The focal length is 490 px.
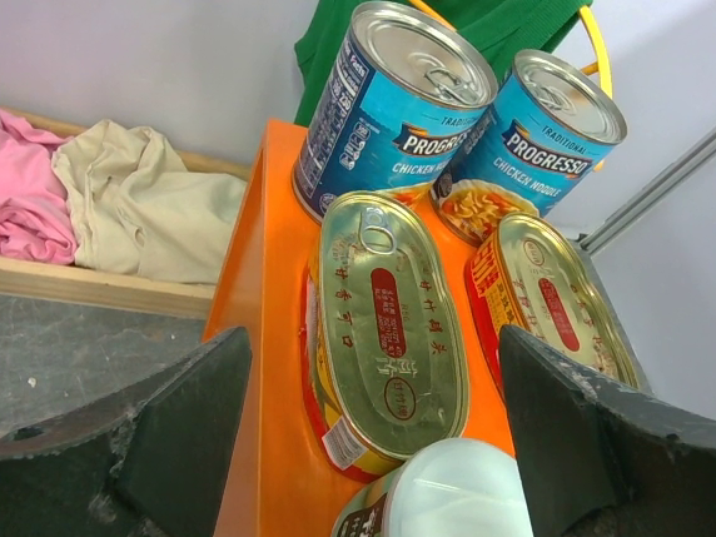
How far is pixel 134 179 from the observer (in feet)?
2.01

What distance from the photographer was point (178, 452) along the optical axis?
9.6 cm

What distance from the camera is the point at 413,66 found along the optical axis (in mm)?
241

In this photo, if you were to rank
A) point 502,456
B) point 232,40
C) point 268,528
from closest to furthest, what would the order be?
point 502,456, point 268,528, point 232,40

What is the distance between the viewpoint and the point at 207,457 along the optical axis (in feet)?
0.37

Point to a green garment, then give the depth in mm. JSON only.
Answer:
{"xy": [472, 3], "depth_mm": 396}

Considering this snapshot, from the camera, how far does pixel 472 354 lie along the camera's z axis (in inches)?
11.36

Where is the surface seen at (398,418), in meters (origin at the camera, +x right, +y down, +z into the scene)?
(0.017, 0.062, 0.201)

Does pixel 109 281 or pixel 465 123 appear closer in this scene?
pixel 465 123

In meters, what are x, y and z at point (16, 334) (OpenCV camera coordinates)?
(-0.361, 0.070, 0.528)

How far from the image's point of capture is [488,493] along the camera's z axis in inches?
6.45

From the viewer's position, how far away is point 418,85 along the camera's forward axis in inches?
9.04

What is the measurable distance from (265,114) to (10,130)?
1.006 feet

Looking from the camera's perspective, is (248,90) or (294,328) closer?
(294,328)

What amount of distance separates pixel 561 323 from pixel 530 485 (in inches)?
7.21

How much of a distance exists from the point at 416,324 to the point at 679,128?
33.15 inches

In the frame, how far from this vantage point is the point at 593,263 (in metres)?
1.07

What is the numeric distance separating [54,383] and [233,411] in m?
0.48
